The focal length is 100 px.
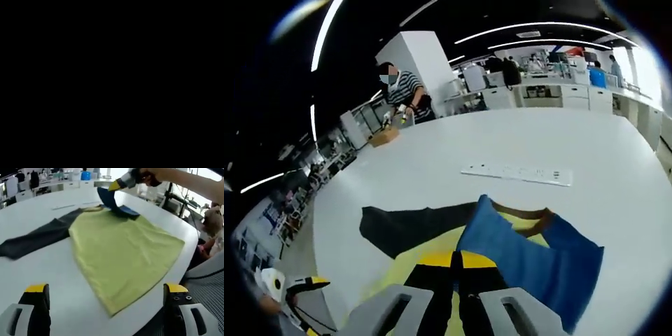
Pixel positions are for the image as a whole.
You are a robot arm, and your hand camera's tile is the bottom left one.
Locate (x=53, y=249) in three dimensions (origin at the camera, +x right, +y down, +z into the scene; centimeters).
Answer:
(-15.2, -0.4, 22.9)

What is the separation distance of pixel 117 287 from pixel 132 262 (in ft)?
0.25

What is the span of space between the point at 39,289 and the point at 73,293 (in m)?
0.09

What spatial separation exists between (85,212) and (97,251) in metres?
0.24

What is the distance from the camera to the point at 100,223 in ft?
1.12

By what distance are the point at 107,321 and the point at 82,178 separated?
2.84 meters

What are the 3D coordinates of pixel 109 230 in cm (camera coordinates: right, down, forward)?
(-0.9, -7.1, 32.0)

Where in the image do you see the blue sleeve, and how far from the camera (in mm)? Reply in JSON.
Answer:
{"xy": [113, 203], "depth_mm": 360}

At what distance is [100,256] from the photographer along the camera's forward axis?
236mm

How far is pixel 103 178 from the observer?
309.8 centimetres

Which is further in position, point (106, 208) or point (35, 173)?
point (35, 173)

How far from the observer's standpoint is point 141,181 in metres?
0.26

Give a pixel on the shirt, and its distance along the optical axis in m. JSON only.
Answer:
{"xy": [125, 251], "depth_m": 0.257}

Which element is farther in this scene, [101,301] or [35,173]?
[35,173]

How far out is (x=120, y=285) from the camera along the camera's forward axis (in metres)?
0.19

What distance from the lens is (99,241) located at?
0.904ft

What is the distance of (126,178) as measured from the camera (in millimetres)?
249

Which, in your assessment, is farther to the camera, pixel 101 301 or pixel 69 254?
pixel 69 254

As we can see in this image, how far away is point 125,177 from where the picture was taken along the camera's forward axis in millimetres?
249
